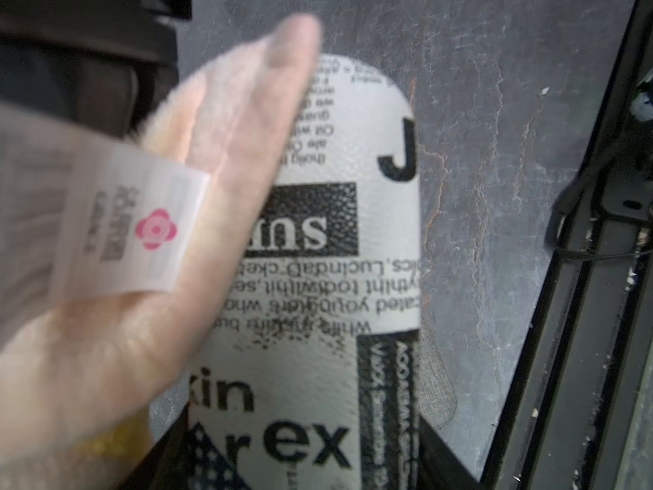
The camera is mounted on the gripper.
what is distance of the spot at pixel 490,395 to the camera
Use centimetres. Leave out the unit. 23
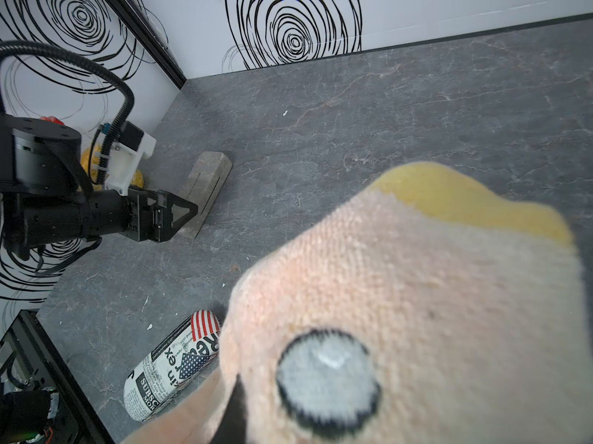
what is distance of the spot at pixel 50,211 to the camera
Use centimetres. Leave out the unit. 24
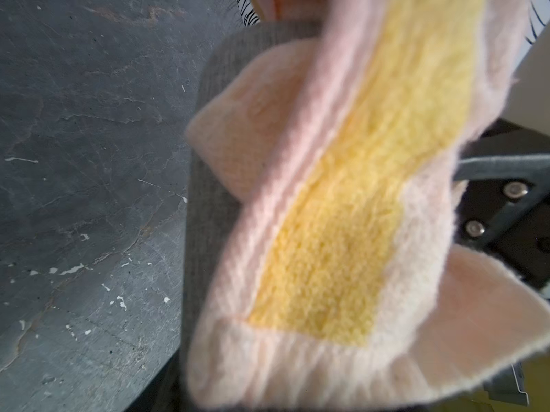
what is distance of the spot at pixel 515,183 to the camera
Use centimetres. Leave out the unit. 10
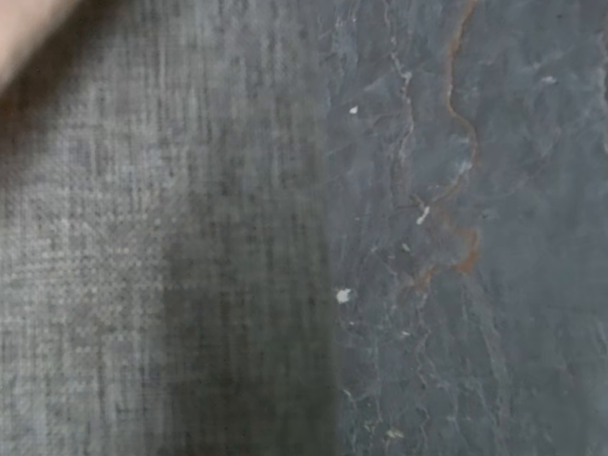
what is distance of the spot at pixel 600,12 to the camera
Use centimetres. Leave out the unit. 19
